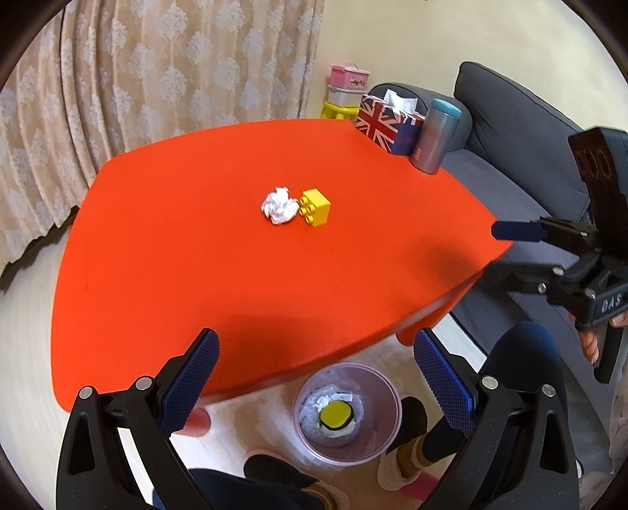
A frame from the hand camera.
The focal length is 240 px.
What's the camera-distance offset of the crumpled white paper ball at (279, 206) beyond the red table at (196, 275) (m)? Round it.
about 0.04 metres
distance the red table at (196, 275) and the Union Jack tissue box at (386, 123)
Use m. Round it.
about 0.47 metres
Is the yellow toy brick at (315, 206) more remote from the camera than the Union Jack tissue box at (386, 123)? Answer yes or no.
no
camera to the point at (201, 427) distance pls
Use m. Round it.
about 0.44 metres
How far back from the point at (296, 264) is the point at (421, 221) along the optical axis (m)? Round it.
about 0.08 metres
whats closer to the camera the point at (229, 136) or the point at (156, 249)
the point at (156, 249)
